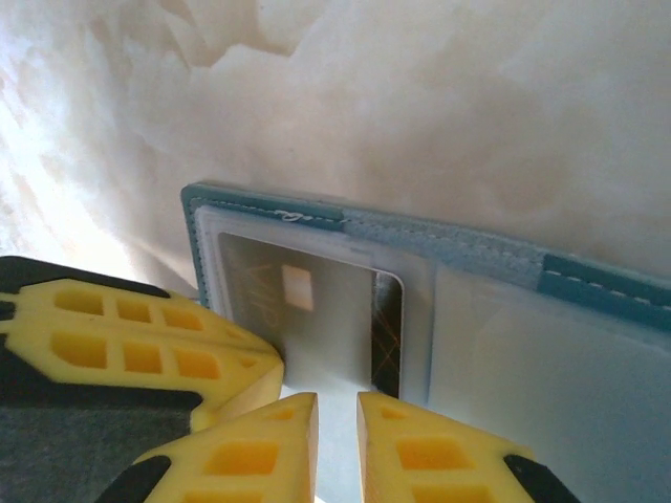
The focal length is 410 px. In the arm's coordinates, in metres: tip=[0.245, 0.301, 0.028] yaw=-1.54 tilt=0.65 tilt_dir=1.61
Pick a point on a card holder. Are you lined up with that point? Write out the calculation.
Card holder: at (525, 341)
Going straight down, the gripper lands at: (366, 382)
Error right in the picture ~ 0.032 m
Error up in the picture ~ 0.024 m
Picture right, in the arm's axes = (cos(yaw), sin(yaw)) = (cos(-1.54), sin(-1.54)) = (0.031, -1.000)
Picture up, in the arm's axes = (-sin(yaw), cos(yaw)) = (1.000, 0.031)
Move = error right * picture right + error up * picture up = 0.032 * (0.031, -1.000) + 0.024 * (1.000, 0.031) = (0.025, -0.031) m
New position = tip + move = (0.245, 0.301) + (0.025, -0.031) = (0.270, 0.270) m
Length of the move = sqrt(0.025**2 + (-0.031)**2) = 0.040 m
Lined up (within 0.02 m)? 0.040 >= 0.02, so no
